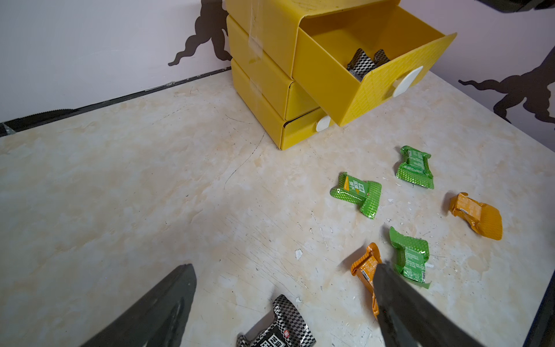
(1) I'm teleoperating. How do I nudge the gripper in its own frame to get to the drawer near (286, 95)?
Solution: 0.4 inches right, 1.8 inches up, 9.2 inches forward
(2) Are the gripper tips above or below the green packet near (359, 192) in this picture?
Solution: Below
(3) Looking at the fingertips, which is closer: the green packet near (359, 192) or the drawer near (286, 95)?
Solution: The drawer
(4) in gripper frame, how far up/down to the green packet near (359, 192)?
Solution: 4.0 inches down
